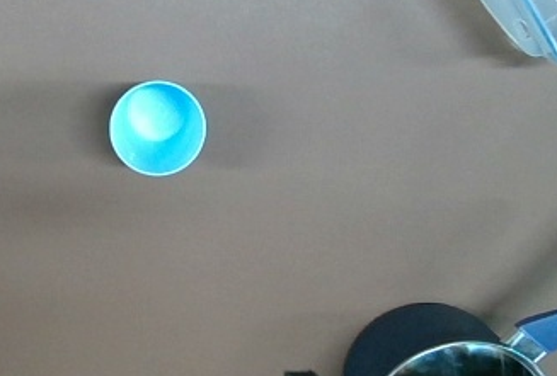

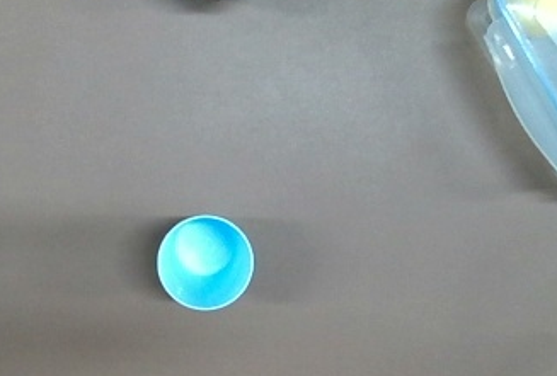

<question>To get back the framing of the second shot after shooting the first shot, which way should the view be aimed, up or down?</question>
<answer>Up</answer>
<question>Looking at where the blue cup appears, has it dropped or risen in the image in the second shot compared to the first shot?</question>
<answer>Dropped</answer>
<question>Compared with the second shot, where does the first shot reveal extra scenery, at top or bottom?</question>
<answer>Bottom</answer>
